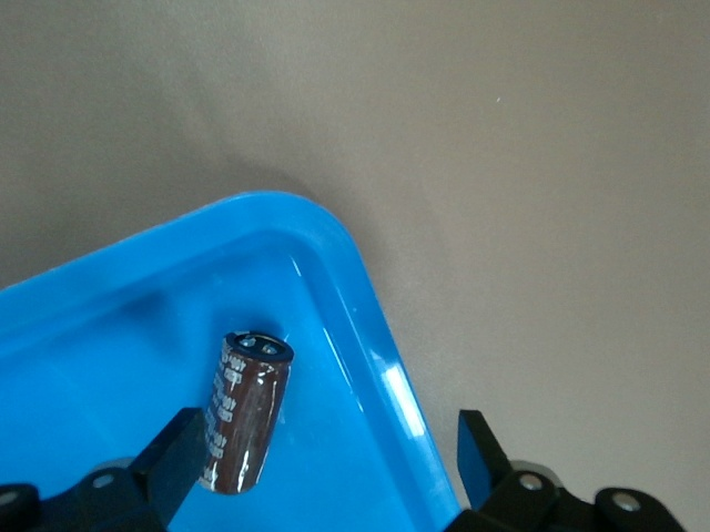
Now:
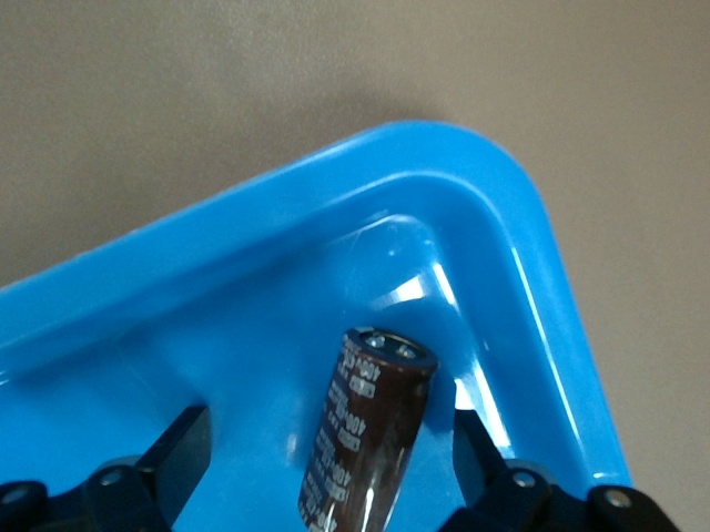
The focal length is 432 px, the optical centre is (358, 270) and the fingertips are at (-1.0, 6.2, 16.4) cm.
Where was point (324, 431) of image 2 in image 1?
[210, 408]
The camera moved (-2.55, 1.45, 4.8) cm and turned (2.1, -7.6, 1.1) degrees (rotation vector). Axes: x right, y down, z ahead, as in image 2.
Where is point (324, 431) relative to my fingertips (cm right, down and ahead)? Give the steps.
Match in image 1: (210, 408)
Lens distortion: small
Corrected for the turn = (210, 408) rotated by (-2.1, 7.6, -1.1) degrees = (273, 423)
Disparity in x = 273 - 324 = -51 px
Pixels from centre = 273 - 358 = -85 px
Depth = (focal length * move right - pixels from centre * move ahead) / disparity = (432 * (-2.55) - (-85) * 4.8) / (-51) = (-1101.6 - (-408)) / (-51) = -693.6 / (-51) = 13.6 cm
Right of the camera = (x - centre x) * depth / focal length = (324 - 358) * 13.6 / 432 = -1.1 cm
Down from the camera = (y - centre y) * depth / focal length = (431 - 270) * 13.6 / 432 = 5.1 cm
Offset = (right, down, depth) - fingertips = (-1.1, 5.1, 13.6) - (-1.0, 6.2, 16.4) = (-0.1, -1.1, -2.8) cm
Is that point where the fingertips would close? maybe
